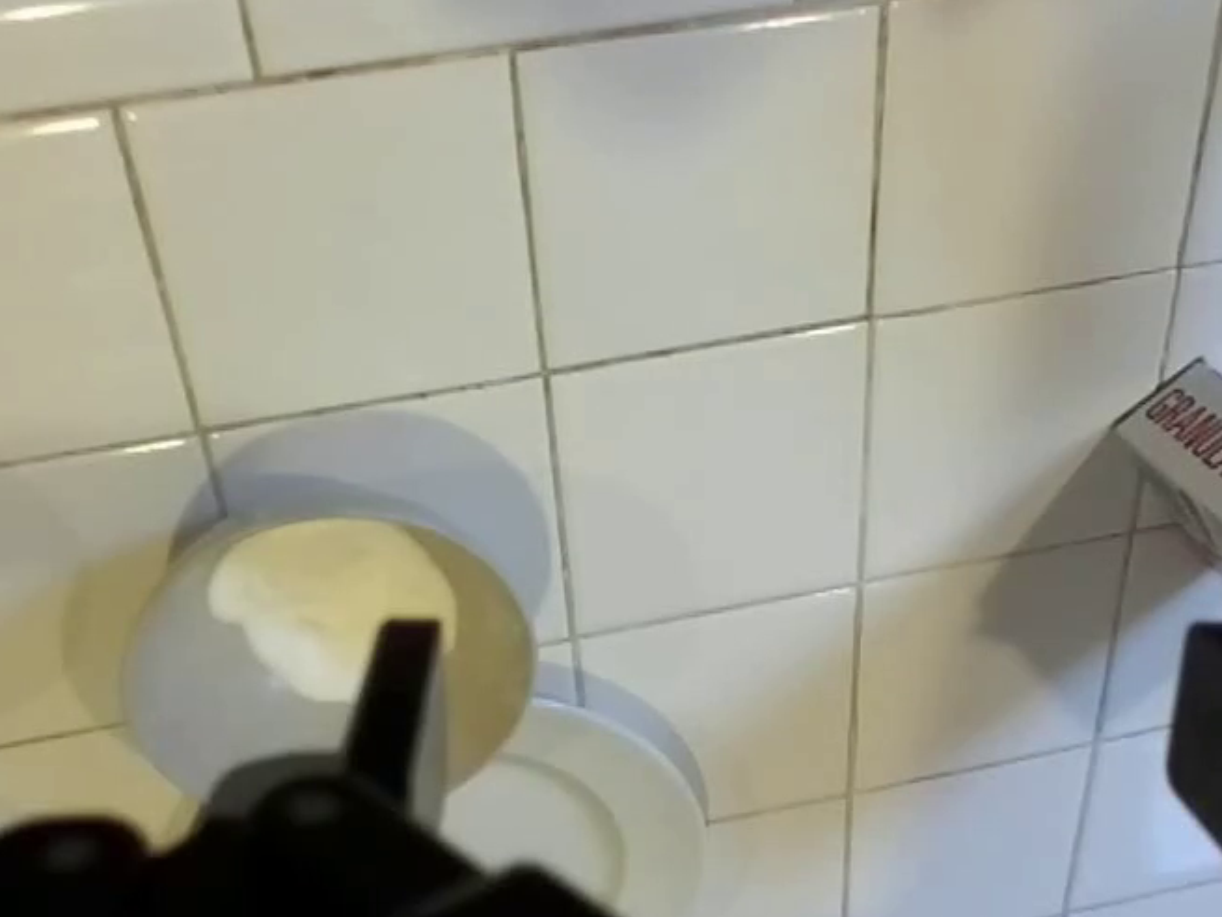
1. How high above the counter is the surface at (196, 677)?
2.8 cm
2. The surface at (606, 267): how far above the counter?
0.0 cm
